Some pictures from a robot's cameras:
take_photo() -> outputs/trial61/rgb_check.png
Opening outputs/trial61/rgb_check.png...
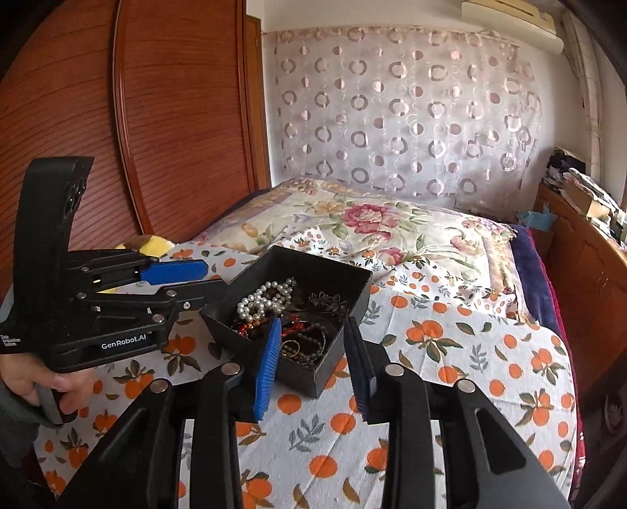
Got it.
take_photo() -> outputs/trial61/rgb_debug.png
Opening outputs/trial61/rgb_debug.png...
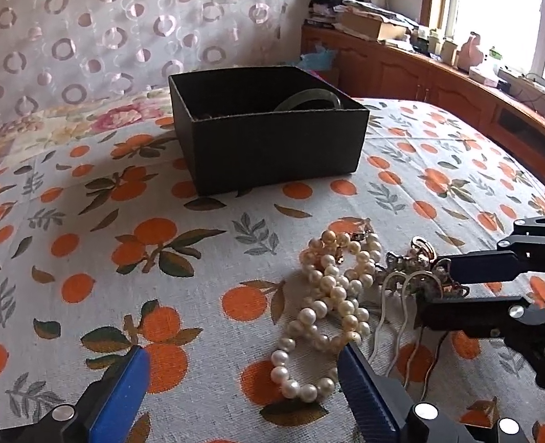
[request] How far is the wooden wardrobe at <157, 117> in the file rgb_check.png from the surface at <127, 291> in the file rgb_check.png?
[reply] around 753 millimeters
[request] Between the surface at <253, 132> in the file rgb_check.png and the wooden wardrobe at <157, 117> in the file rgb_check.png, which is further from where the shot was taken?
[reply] the surface at <253, 132> in the file rgb_check.png
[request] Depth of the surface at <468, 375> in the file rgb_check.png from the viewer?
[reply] around 187 millimeters
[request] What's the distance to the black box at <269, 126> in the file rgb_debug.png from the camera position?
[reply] around 194 millimeters
